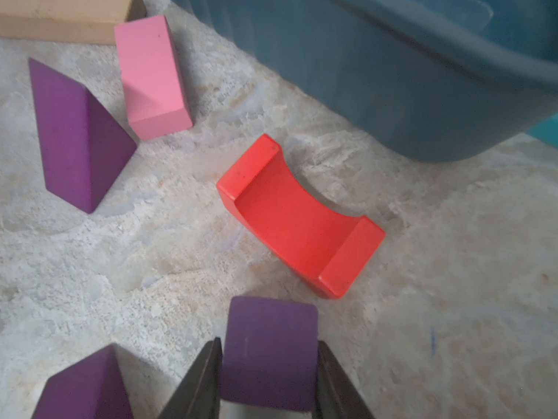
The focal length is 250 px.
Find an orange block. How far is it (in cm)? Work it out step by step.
Position in the image: (323, 242)
Opposite edges: (234, 164), (360, 271)
Size in the image = sqrt((360 - 234)^2 + (271 - 164)^2) = 165 px
True size: about 6.0 cm
Distance from the camera = focal length * true size / size in the image = 250 * 6.0 / 165 = 9.1 cm
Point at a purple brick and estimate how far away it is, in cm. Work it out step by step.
Position in the image: (269, 362)
Opposite edges: (224, 348), (317, 358)
Size in the image = sqrt((317 - 224)^2 + (358 - 348)^2) = 94 px
True size: about 3.0 cm
Distance from the camera = focal length * true size / size in the image = 250 * 3.0 / 94 = 8.0 cm
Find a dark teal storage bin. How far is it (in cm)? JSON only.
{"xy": [446, 61], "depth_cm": 7.2}
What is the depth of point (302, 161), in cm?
13.1
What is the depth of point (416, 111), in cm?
9.3
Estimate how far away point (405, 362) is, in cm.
10.6
